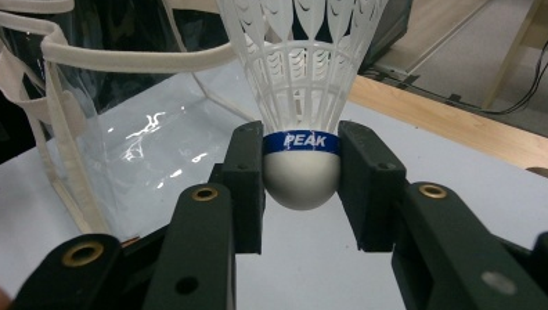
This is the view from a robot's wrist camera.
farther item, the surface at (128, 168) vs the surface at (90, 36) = surface at (128, 168)
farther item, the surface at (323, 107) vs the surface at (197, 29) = surface at (197, 29)
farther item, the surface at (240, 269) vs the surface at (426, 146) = surface at (426, 146)
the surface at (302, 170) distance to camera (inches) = 3.8
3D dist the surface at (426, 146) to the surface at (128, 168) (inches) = 14.9
